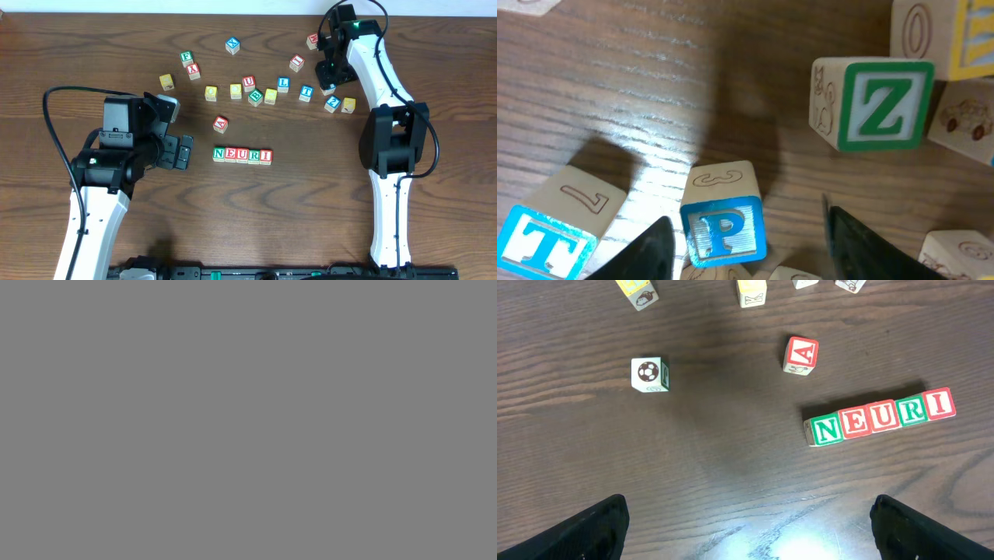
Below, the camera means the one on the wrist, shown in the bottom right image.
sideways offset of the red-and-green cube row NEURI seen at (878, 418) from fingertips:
13.4 centimeters to the right
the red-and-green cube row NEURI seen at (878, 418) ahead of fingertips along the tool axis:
16.2 centimeters
